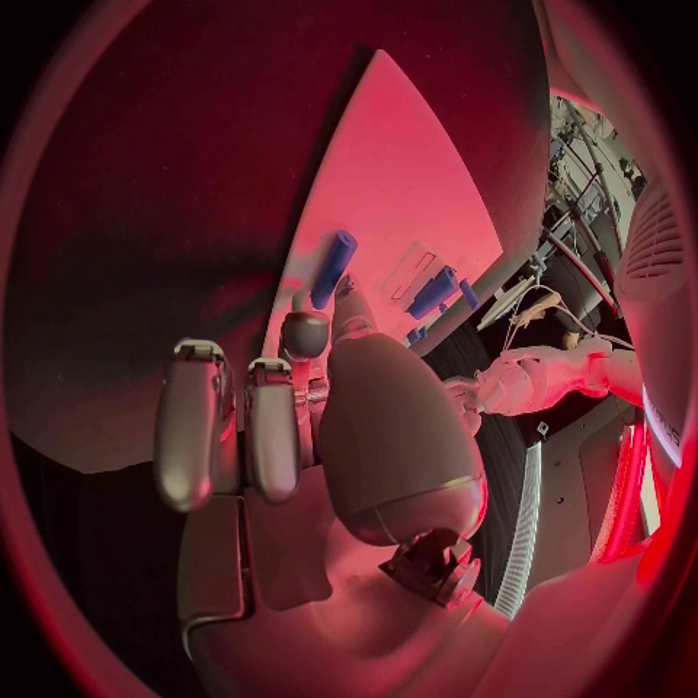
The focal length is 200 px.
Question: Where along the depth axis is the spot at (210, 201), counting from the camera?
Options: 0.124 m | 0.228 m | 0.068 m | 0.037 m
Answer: 0.068 m

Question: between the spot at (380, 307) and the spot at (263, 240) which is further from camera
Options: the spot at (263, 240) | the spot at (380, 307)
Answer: the spot at (380, 307)

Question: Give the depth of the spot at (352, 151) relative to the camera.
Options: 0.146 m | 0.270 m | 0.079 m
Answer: 0.079 m

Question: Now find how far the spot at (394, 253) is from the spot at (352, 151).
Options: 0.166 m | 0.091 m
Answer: 0.091 m

